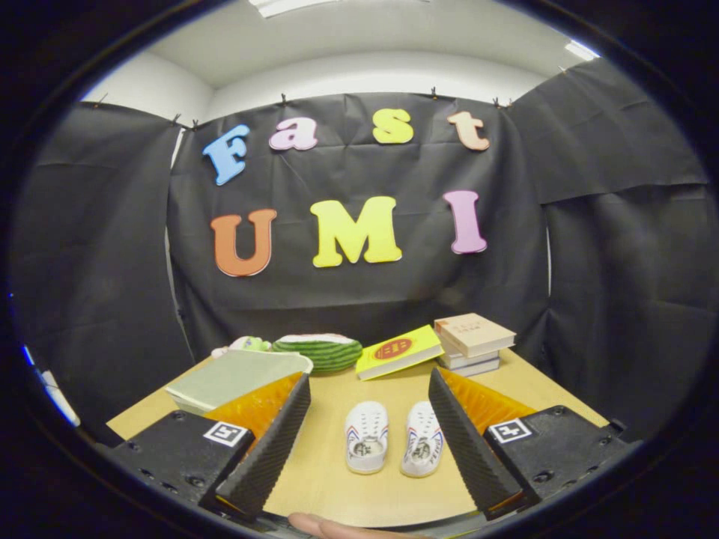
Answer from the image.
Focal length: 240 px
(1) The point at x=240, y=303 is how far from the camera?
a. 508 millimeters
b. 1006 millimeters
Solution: b
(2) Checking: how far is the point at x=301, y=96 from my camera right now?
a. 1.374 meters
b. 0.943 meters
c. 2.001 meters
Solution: b
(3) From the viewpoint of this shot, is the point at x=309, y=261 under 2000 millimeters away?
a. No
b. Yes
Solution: b
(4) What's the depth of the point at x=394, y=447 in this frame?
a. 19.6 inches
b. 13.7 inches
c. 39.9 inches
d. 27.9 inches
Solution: b
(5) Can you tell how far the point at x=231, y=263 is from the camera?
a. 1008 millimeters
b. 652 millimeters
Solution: a
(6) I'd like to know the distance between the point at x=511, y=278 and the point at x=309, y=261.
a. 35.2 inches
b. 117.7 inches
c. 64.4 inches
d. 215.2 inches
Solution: a
